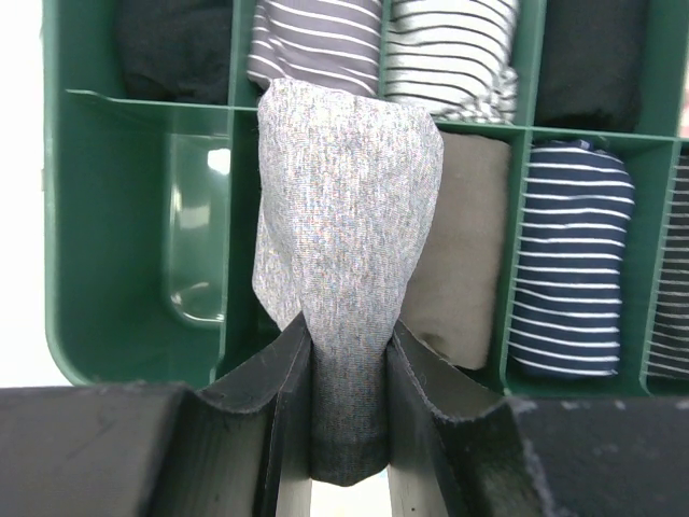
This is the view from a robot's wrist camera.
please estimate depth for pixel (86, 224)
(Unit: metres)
0.170
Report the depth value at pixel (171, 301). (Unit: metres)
0.239
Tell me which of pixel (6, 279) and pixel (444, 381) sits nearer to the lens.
pixel (444, 381)
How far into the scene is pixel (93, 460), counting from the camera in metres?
0.030
